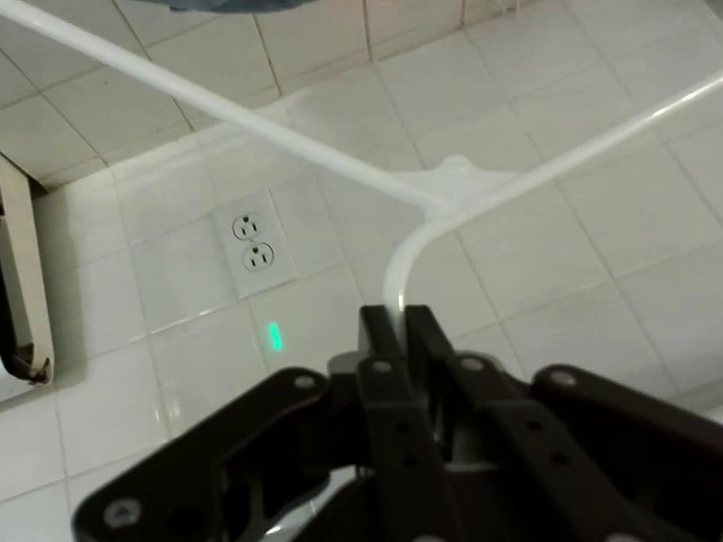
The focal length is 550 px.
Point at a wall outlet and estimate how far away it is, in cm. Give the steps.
Position in the image: (247, 219)
Opposite edges: (226, 253), (283, 234)
Size in pixels = sqrt((283 - 226)^2 + (253 - 234)^2) = 60 px
Physical size: about 6.9 cm
Depth = focal length * physical size / size in pixels = 550 * 6.9 / 60 = 63.2 cm
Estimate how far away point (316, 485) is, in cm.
12.5
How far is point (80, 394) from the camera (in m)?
0.606
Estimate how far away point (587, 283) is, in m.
0.545
